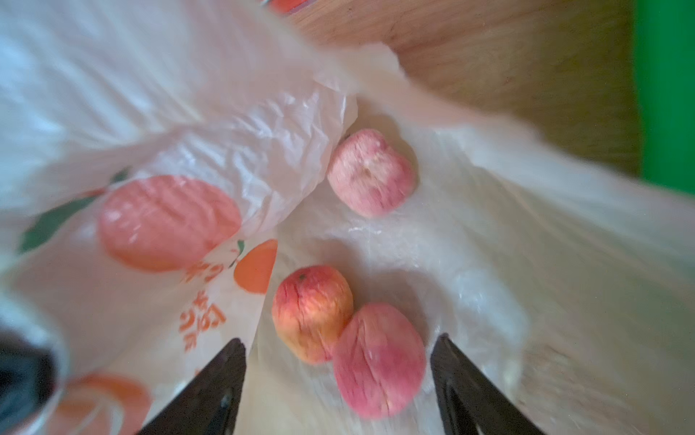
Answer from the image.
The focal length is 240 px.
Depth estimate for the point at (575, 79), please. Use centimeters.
16.9 centimetres
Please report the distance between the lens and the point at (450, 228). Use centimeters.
19.0 centimetres
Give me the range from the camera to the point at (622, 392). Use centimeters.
13.3 centimetres
